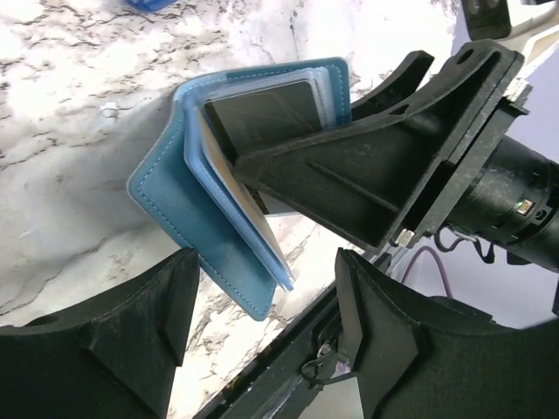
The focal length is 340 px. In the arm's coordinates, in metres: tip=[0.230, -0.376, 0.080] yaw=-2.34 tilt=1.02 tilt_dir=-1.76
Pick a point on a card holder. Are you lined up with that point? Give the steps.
Card holder: at (163, 187)
Spot straight below the gripper: (229, 243)
Offset right in the image ≈ -0.027 m
Offset up in the image ≈ 0.034 m
Image right, in the arm's axes = (cos(yaw), sin(yaw)) = (cos(-2.34), sin(-2.34)) = (-0.696, -0.718)
Image up, in the arm's axes = (-sin(yaw), cos(yaw)) = (0.718, -0.696)
Move = offset right · image right + offset up · image up = -0.027 · (-0.696, -0.718) + 0.034 · (0.718, -0.696) = (0.043, -0.004) m
Goal = tip + move = (0.230, -0.376) + (0.043, -0.004) = (0.273, -0.380) m
Distance to move = √(0.043² + (-0.004)²) = 0.043 m
Lined up (within 0.02 m)? 0.043 ≥ 0.02, so no
